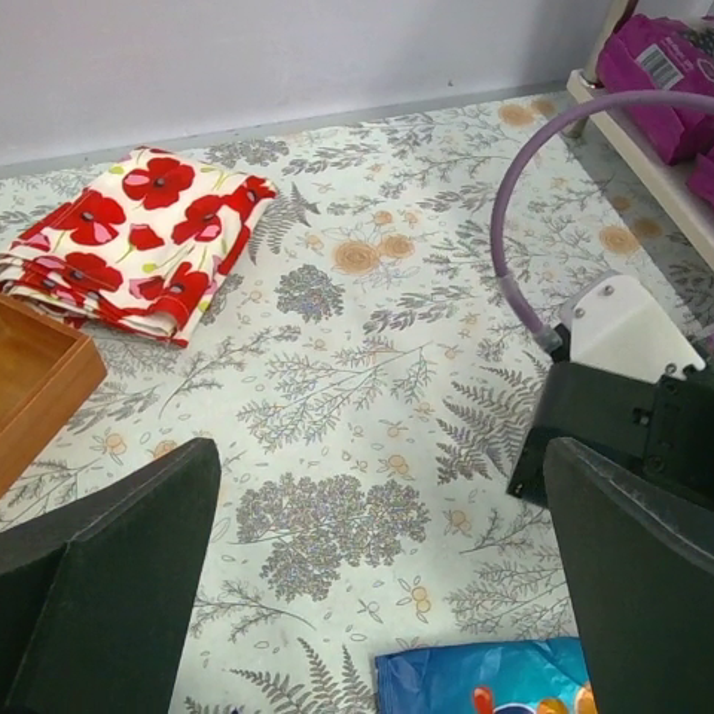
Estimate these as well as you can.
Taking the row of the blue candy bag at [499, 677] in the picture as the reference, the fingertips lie above it.
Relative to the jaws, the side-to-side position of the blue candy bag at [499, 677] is 7cm right.
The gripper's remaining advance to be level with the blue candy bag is 2cm.
